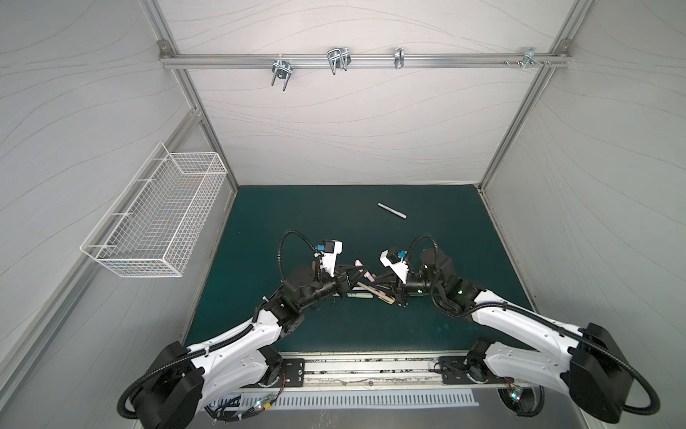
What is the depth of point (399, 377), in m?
0.746
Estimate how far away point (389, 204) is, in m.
1.171
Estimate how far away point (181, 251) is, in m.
0.604
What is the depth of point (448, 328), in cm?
83.8
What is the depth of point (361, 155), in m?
1.145
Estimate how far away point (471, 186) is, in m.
1.271
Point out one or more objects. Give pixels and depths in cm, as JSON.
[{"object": "pale pink white pen", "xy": [393, 210], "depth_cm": 115.0}, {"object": "white wire basket", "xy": [157, 217], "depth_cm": 71.3}, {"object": "aluminium base rail", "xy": [333, 373], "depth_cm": 76.3}, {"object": "white slotted cable duct", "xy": [390, 398], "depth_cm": 71.9}]
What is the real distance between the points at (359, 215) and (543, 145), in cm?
71.8
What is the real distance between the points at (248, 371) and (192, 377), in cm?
19.8
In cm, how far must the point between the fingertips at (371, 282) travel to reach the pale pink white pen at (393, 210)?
46.8
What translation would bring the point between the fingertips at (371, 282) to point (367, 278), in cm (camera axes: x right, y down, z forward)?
-1.4, -1.6, -1.5
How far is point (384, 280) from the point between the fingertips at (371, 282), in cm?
5.5
